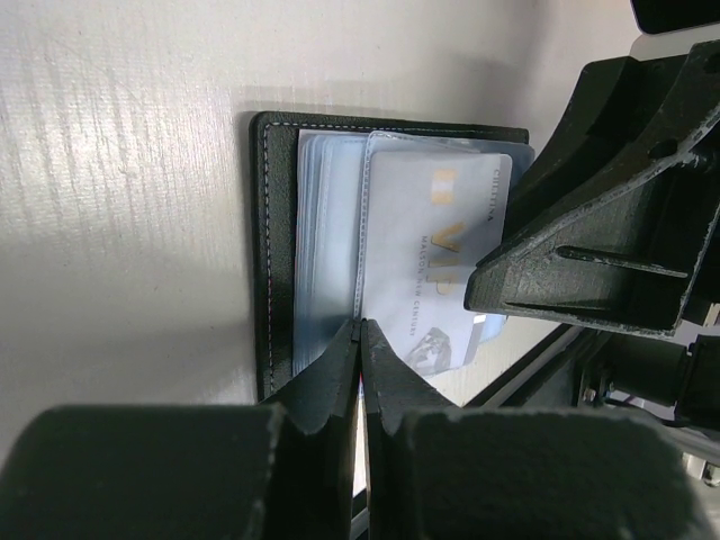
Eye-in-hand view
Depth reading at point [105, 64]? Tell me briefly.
90 millimetres.

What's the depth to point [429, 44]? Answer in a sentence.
It's roughly 161 millimetres from the lens.

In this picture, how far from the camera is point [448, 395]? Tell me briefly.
Somewhere near 230 millimetres.

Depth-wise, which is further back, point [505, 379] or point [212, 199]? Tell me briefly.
Looks like point [505, 379].

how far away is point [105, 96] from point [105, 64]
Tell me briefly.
Straight line: 6 millimetres.

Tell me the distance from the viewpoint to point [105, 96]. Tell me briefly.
Close to 91 millimetres.

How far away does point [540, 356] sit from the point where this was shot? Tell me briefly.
Maybe 335 millimetres.

